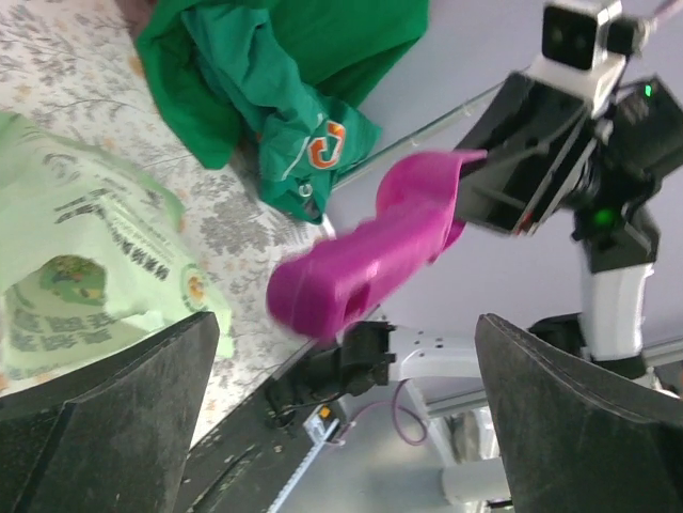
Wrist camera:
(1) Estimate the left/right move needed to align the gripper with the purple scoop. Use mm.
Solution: About 3 millimeters to the left, I think.
